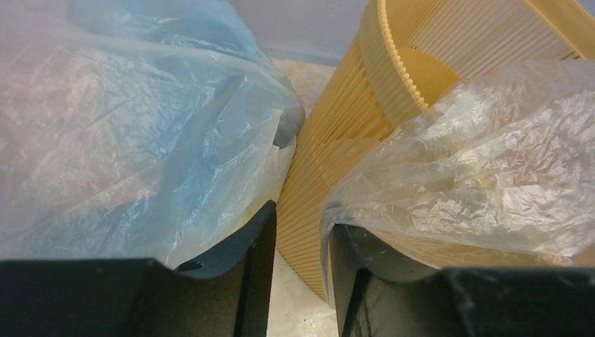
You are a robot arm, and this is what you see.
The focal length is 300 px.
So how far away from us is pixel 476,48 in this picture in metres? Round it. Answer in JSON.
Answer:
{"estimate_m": 0.30}
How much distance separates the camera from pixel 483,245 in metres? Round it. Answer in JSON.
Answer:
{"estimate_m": 0.12}
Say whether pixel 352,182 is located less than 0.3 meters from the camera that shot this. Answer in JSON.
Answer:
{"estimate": true}
